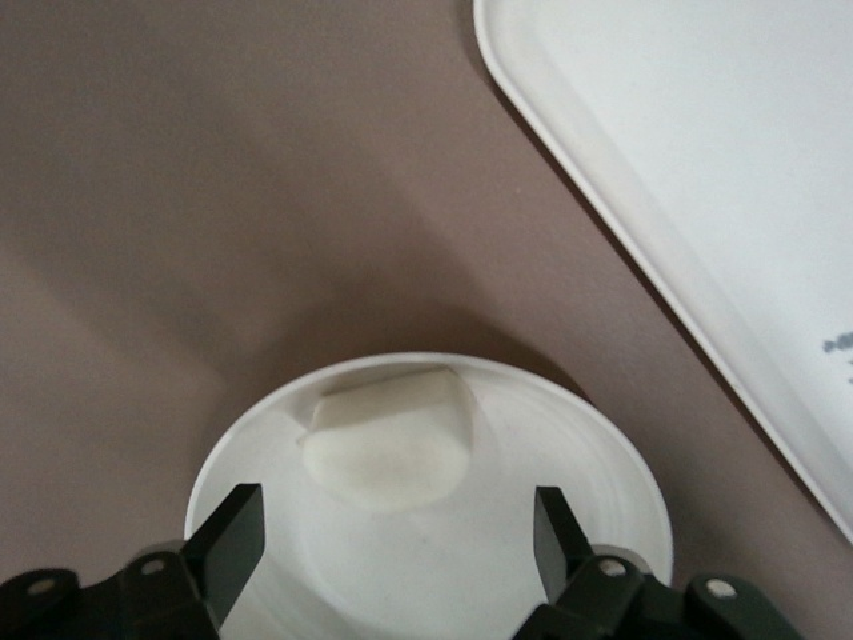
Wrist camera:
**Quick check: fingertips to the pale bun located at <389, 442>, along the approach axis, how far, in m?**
0.036 m.

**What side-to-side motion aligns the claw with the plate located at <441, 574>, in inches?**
About 0.6 in right, I think.

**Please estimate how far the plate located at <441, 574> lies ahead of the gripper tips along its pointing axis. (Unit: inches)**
Around 2.7 in to go.

